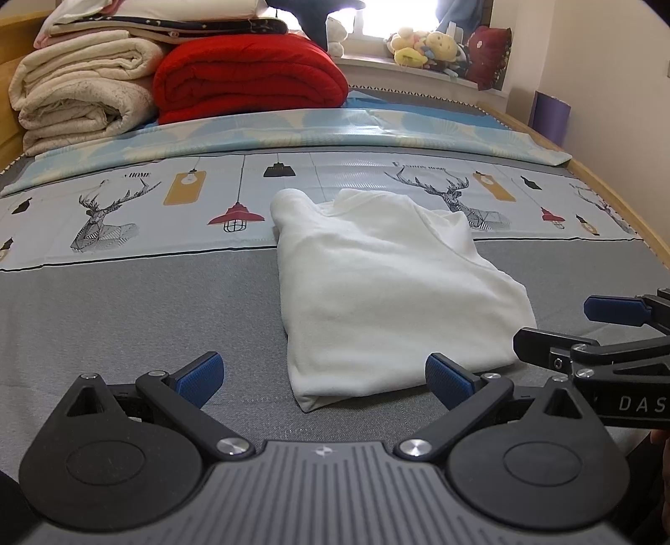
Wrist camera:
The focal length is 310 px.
1. Estimate the camera's range to the point at [171, 180].
approx. 0.487 m
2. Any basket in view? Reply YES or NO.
NO
3. Give a pixel on the bed, and its distance along the optical axis in metres.
[126, 327], 0.267 m
4. At which pixel can you see a white garment, and how far away, in metres?
[390, 294], 0.264 m
